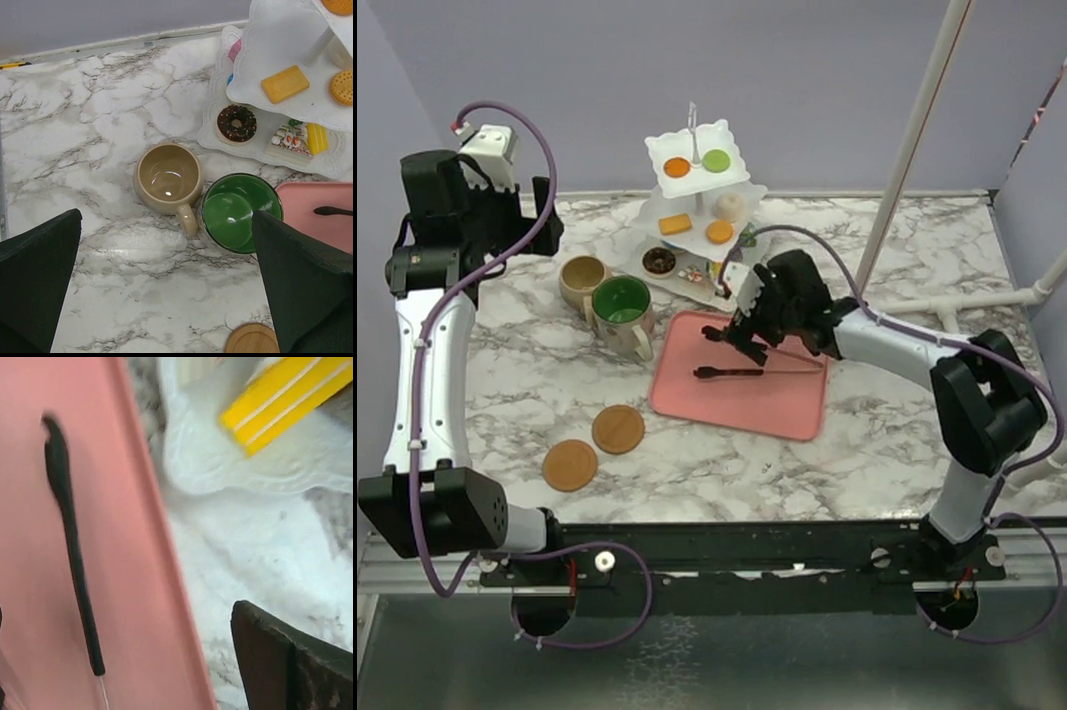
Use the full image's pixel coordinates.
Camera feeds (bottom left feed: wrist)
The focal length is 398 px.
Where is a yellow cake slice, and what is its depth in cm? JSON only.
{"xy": [296, 385], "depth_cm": 20.6}
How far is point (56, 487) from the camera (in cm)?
20.6
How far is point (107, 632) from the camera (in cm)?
21.9
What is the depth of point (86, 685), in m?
0.217
